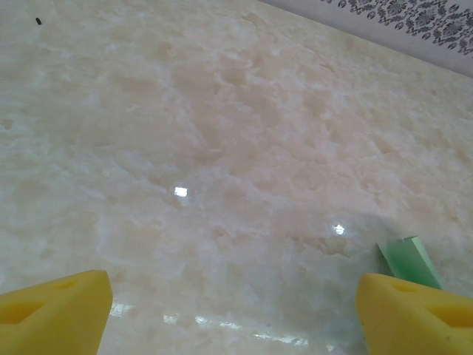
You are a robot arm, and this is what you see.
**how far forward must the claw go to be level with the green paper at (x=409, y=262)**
Around 19.6 cm.

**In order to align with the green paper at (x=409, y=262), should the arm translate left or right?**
Right.

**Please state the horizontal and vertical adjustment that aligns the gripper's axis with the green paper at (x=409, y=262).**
20.9 cm to the right; 16.6 cm down.

